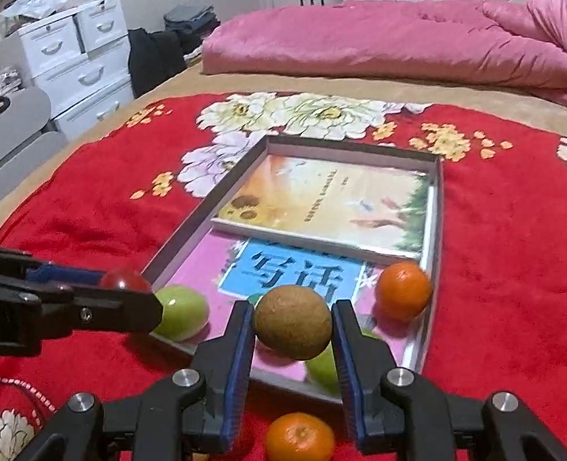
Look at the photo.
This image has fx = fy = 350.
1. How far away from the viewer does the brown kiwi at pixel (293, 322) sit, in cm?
The brown kiwi at pixel (293, 322) sits about 11.0cm away.
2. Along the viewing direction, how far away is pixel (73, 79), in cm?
About 119.3cm from the camera.
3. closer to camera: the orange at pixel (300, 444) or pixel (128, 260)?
The orange at pixel (300, 444) is nearer the lens.
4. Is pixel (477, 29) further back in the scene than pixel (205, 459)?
Yes
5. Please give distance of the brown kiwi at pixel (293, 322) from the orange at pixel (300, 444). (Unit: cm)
Just about 11.3cm.
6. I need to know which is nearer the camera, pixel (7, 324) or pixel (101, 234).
Pixel (7, 324) is nearer.
